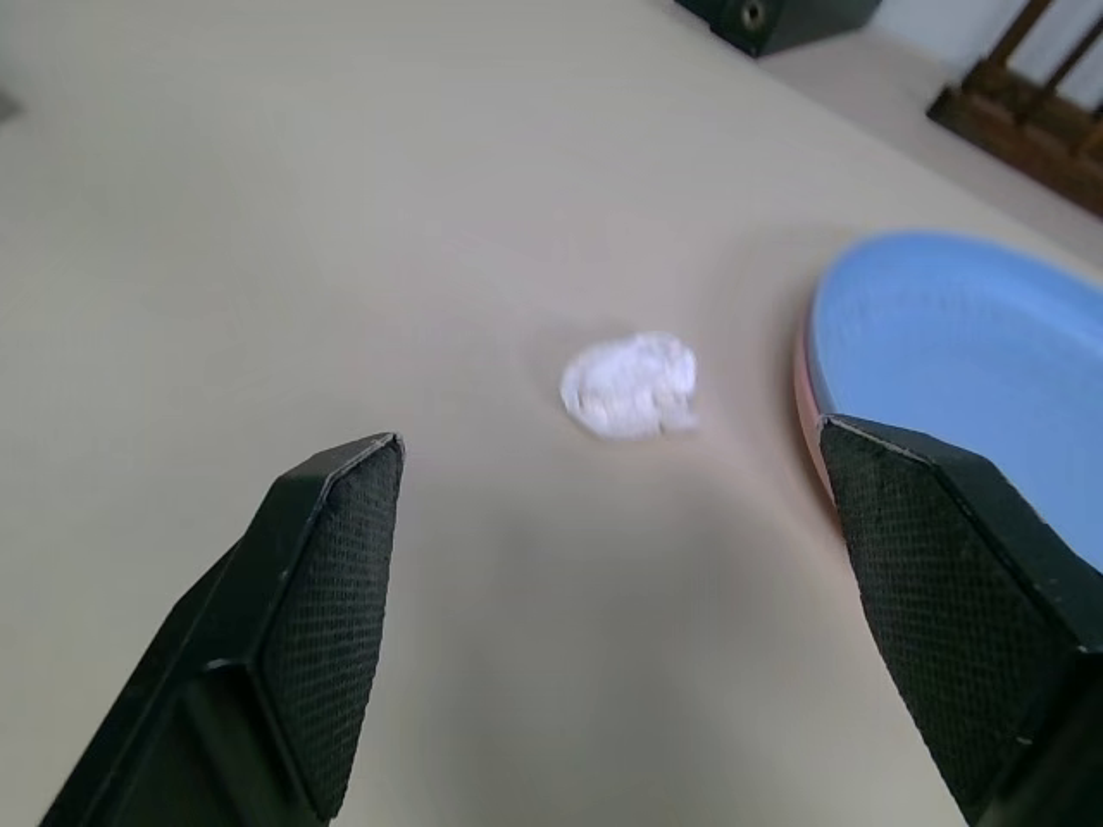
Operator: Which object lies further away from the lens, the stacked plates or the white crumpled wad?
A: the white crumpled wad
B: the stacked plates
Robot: B
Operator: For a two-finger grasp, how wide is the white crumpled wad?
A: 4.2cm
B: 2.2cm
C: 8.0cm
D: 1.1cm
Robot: A
